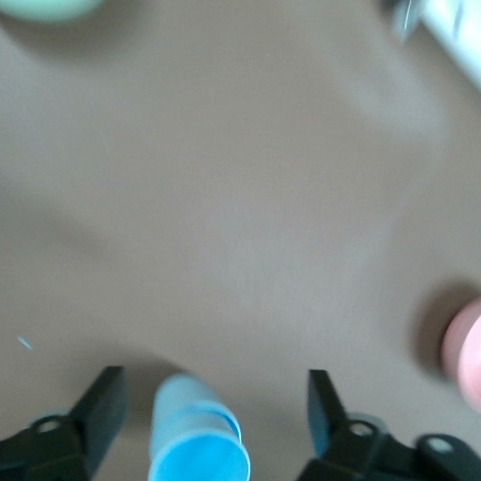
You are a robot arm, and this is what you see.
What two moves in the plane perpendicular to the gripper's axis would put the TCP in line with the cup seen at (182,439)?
3.0 cm left, 7.6 cm down
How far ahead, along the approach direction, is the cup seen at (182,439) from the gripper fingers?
Around 9.6 cm
